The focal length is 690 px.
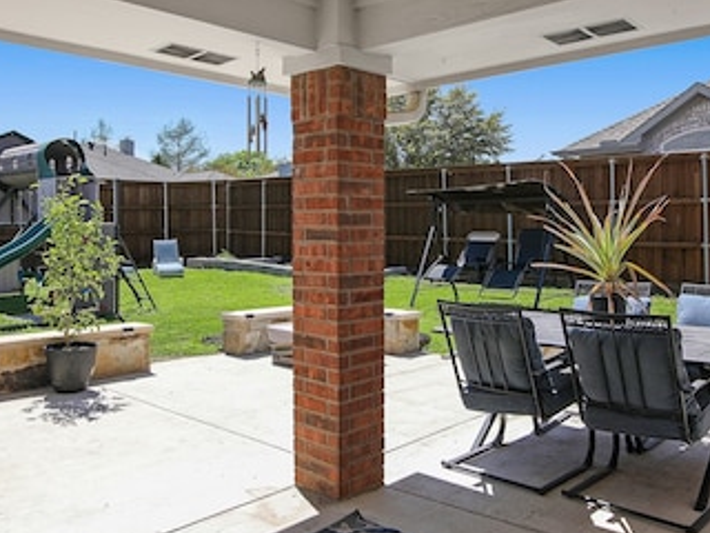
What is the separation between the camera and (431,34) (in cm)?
344

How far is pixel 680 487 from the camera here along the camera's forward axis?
3.88m

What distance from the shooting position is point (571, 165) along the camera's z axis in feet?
38.4

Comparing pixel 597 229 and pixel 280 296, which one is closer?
pixel 597 229

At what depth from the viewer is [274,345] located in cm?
706

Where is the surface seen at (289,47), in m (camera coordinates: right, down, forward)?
(-0.36, -1.20, 3.72)

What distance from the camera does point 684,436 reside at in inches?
136

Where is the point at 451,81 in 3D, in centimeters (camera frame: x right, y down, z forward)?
(61, -118, 429)

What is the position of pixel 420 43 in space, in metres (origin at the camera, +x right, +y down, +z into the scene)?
(0.35, -1.19, 3.61)

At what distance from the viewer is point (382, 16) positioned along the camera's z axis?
362 centimetres

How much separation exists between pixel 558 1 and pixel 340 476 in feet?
8.42

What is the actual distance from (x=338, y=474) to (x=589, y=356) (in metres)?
1.46

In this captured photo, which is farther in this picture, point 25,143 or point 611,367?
point 25,143

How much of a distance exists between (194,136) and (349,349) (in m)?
52.9

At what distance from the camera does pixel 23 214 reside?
11.9m

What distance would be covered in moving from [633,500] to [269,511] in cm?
190

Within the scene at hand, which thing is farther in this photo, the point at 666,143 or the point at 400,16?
the point at 666,143

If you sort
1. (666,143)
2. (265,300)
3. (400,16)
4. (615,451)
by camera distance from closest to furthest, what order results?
(400,16), (615,451), (265,300), (666,143)

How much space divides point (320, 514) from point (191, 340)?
4853 millimetres

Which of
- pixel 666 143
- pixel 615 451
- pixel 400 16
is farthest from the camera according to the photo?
pixel 666 143

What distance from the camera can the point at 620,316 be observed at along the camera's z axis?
141 inches

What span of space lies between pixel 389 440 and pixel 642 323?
6.27 ft

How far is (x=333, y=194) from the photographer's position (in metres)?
3.61
